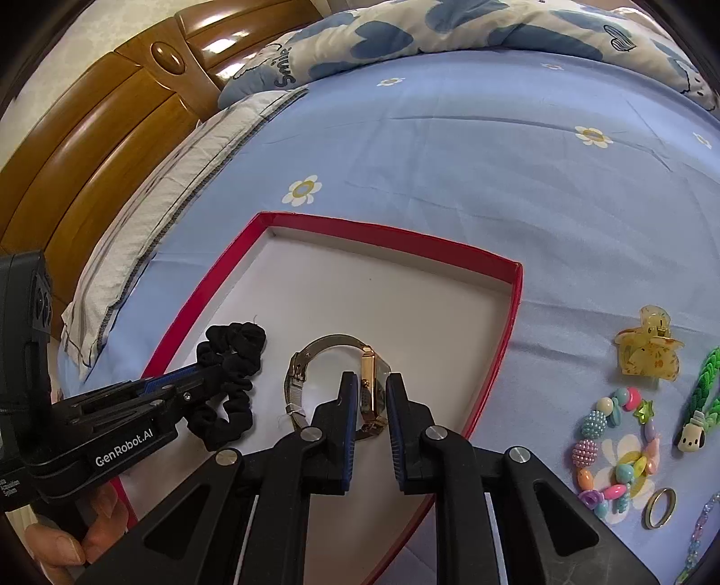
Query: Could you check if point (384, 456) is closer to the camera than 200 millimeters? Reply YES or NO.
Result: YES
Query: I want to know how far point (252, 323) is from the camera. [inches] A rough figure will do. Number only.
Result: 7
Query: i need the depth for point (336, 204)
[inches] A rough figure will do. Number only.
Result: 9
